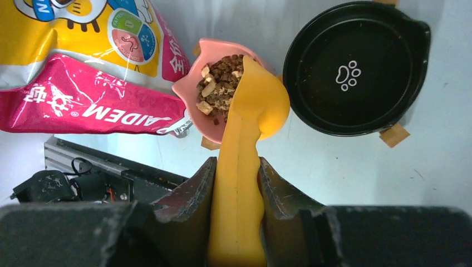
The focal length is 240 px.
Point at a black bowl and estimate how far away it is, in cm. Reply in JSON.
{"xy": [356, 64], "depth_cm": 25.0}
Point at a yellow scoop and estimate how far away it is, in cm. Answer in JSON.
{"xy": [259, 108], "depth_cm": 17.0}
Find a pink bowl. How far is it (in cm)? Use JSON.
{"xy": [215, 48], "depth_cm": 30.2}
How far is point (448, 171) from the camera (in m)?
0.240
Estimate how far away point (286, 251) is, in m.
0.061
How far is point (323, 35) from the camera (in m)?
0.259
